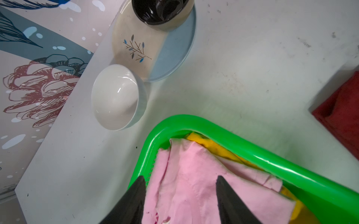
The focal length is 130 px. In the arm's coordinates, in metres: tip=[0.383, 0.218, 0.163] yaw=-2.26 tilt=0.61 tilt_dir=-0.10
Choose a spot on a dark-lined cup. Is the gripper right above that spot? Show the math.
Dark-lined cup: pixel (161, 11)
Spot straight below the gripper: (204, 148)
Offset right in the picture: about -0.089 m
Offset up in the picture: about 0.235 m
Picture right, in the arm's axes = (cos(yaw), sin(yaw)) = (cos(-2.26), sin(-2.26)) = (-0.636, -0.772)
Picture up, in the arm's axes = (-sin(yaw), cos(yaw)) = (0.772, -0.636)
Move = offset right * picture right + offset up * picture up = -0.089 * (-0.636, -0.772) + 0.235 * (0.772, -0.636) = (0.238, -0.081) m
Goal = tip + move = (0.383, 0.218) + (0.238, -0.081) = (0.621, 0.137) m
Distance to move = sqrt(0.238^2 + (-0.081)^2) = 0.251 m
Lined up (within 0.02 m)? 0.251 >= 0.02, so no
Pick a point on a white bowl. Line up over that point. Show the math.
White bowl: pixel (116, 97)
Spot straight below the gripper: (204, 148)
Offset right in the picture: about -0.210 m
Offset up in the picture: about 0.083 m
Picture right, in the arm's axes = (cos(yaw), sin(yaw)) = (cos(-2.26), sin(-2.26)) = (-0.636, -0.772)
Picture up, in the arm's axes = (-sin(yaw), cos(yaw)) = (0.772, -0.636)
Move = offset right * picture right + offset up * picture up = -0.210 * (-0.636, -0.772) + 0.083 * (0.772, -0.636) = (0.198, 0.109) m
Goal = tip + move = (0.383, 0.218) + (0.198, 0.109) = (0.581, 0.327) m
Distance to move = sqrt(0.198^2 + 0.109^2) = 0.226 m
Already lined up (within 0.02 m)? 0.226 >= 0.02, so no
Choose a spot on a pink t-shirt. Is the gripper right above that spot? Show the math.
Pink t-shirt: pixel (194, 193)
Spot straight below the gripper: (204, 148)
Offset right in the picture: about -0.018 m
Offset up in the picture: about -0.071 m
Picture right, in the arm's axes = (cos(yaw), sin(yaw)) = (cos(-2.26), sin(-2.26)) = (-0.636, -0.772)
Picture up, in the arm's axes = (-sin(yaw), cos(yaw)) = (0.772, -0.636)
Move = offset right * picture right + offset up * picture up = -0.018 * (-0.636, -0.772) + (-0.071) * (0.772, -0.636) = (-0.043, 0.059) m
Goal = tip + move = (0.383, 0.218) + (-0.043, 0.059) = (0.340, 0.277) m
Distance to move = sqrt((-0.043)^2 + 0.059^2) = 0.073 m
Lined up (within 0.02 m)? 0.073 >= 0.02, so no
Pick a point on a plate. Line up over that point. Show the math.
Plate: pixel (170, 54)
Spot straight below the gripper: (204, 148)
Offset right in the picture: about -0.081 m
Offset up in the picture: about 0.166 m
Picture right, in the arm's axes = (cos(yaw), sin(yaw)) = (cos(-2.26), sin(-2.26)) = (-0.636, -0.772)
Picture up, in the arm's axes = (-sin(yaw), cos(yaw)) = (0.772, -0.636)
Move = offset right * picture right + offset up * picture up = -0.081 * (-0.636, -0.772) + 0.166 * (0.772, -0.636) = (0.180, -0.043) m
Goal = tip + move = (0.383, 0.218) + (0.180, -0.043) = (0.563, 0.175) m
Distance to move = sqrt(0.180^2 + (-0.043)^2) = 0.185 m
Already lined up (within 0.02 m)? 0.185 >= 0.02, so no
